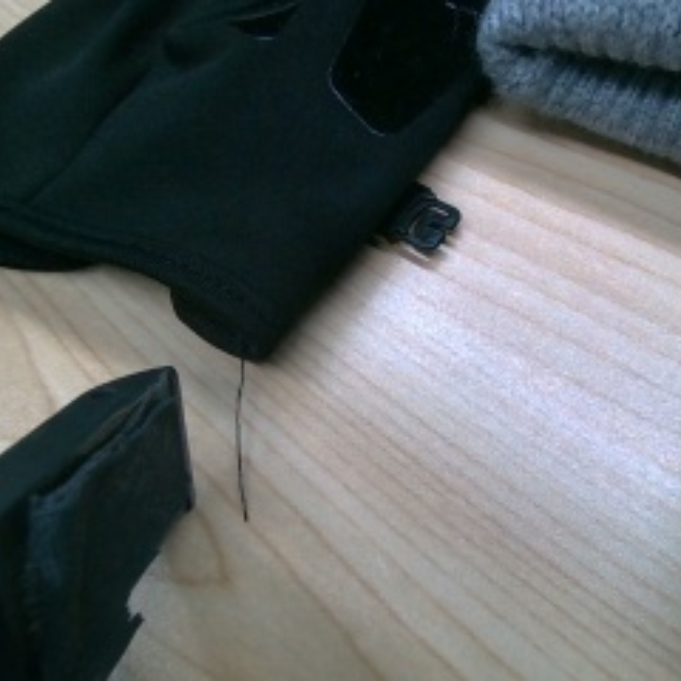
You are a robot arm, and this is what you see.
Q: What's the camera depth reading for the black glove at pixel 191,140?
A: Around 108 mm.
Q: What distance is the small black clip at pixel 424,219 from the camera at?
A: Around 117 mm.
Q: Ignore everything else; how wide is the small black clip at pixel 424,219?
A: Around 11 mm.
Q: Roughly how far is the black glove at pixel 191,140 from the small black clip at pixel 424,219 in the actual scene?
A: Around 44 mm.
